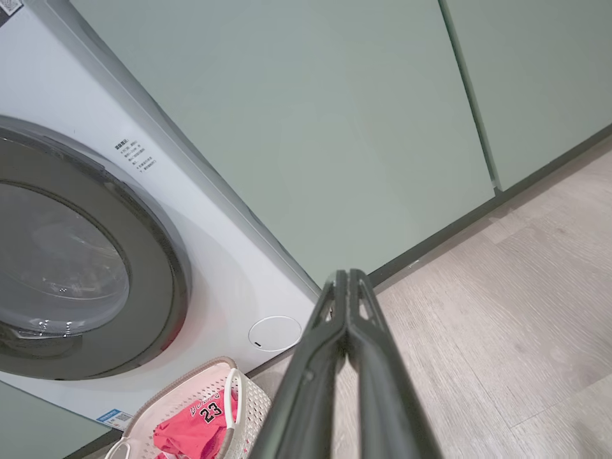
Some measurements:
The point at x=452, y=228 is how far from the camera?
65.9 centimeters.
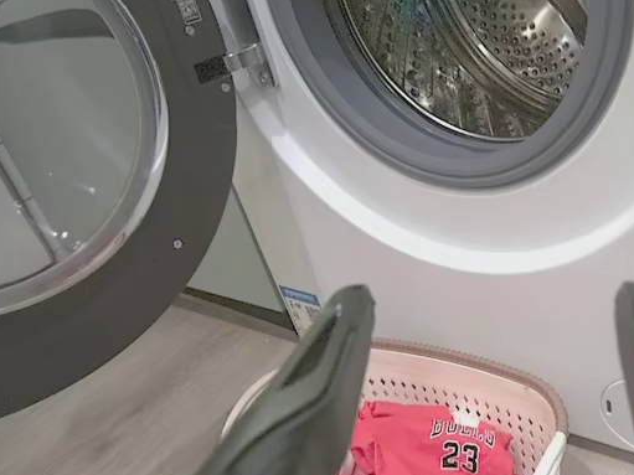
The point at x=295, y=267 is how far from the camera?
78.9 centimeters.
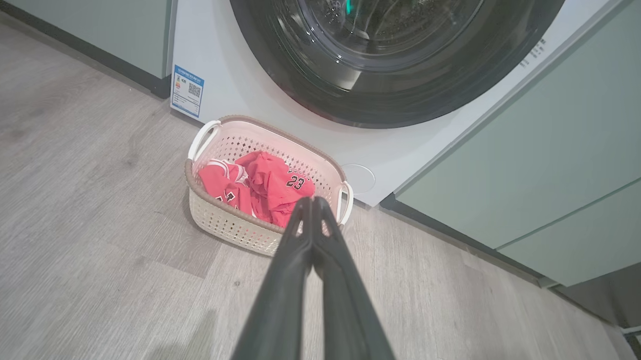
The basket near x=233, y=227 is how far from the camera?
44.2 centimeters.
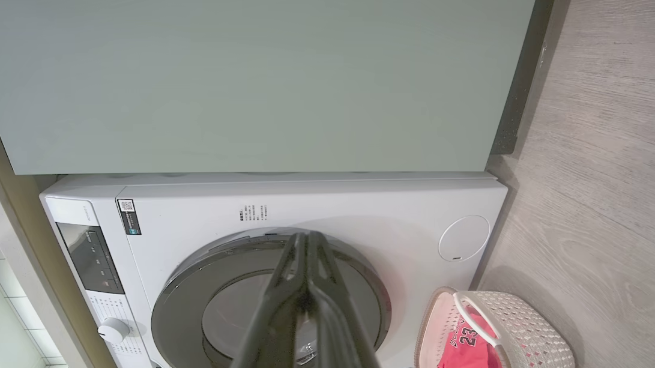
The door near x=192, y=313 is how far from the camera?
53.3 centimeters.
